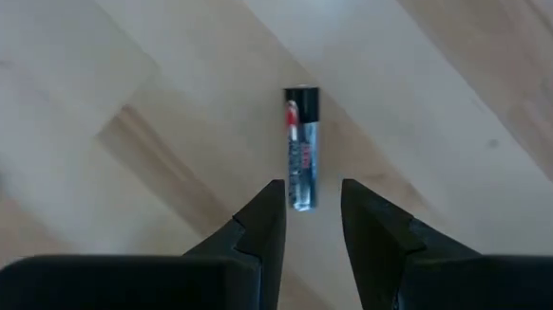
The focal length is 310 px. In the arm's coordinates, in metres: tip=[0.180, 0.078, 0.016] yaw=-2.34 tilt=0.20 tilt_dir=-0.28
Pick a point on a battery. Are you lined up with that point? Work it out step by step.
Battery: at (301, 95)
Spot straight below the gripper: (311, 180)
Error right in the picture ≈ -0.004 m
Error up in the picture ≈ 0.035 m
Picture right, in the arm's axes = (cos(yaw), sin(yaw)) = (cos(-2.34), sin(-2.34)) = (-0.696, -0.718)
Picture up, in the arm's axes = (-sin(yaw), cos(yaw)) = (0.718, -0.696)
Move = error right · picture right + error up · picture up = -0.004 · (-0.696, -0.718) + 0.035 · (0.718, -0.696) = (0.028, -0.021) m
Target = tip + move = (0.180, 0.078) + (0.028, -0.021) = (0.208, 0.057) m
Length of the move = √(0.028² + (-0.021)²) = 0.035 m
Lined up (within 0.02 m)? 0.035 ≥ 0.02, so no
